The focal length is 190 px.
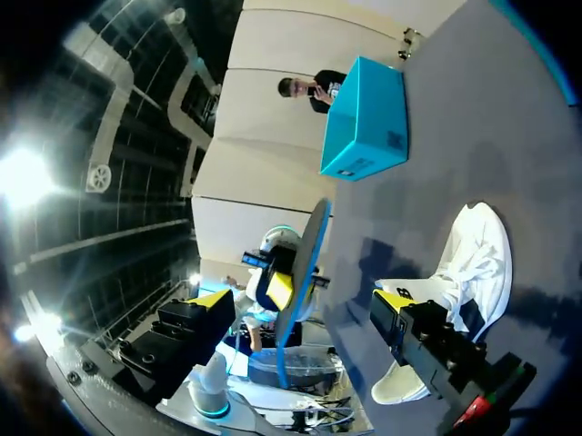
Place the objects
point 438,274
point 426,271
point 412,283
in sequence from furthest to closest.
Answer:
point 426,271 > point 438,274 > point 412,283

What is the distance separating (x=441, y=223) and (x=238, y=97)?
6.583ft

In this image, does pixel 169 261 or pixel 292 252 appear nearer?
pixel 292 252

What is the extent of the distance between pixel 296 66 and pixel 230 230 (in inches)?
71.18

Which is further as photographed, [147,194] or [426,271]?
[147,194]

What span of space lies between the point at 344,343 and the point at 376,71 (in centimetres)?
84.4

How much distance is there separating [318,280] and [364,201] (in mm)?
412

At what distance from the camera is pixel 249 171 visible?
169.1 cm

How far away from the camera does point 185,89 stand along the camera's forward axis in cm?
392.6

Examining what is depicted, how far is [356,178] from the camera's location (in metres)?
0.676

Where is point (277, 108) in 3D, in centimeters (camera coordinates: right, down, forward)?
(-25.4, -114.0, 164.0)

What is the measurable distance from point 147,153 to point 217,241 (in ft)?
14.569

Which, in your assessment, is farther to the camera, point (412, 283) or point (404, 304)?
point (412, 283)

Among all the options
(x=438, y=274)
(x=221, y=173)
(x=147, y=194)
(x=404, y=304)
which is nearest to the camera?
(x=404, y=304)

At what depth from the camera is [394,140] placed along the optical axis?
37.8 cm

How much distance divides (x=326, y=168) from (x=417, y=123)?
13.67 inches

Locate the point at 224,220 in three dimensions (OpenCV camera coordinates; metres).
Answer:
(-0.745, -0.030, 1.691)

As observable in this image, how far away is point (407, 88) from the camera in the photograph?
14.23 inches

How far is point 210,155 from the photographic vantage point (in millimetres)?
1668

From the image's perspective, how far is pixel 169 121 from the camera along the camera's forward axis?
3935mm

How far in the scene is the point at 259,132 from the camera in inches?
69.35

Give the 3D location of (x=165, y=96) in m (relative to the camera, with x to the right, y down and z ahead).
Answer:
(-3.923, -3.598, 3.431)

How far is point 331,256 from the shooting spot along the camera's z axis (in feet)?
2.956
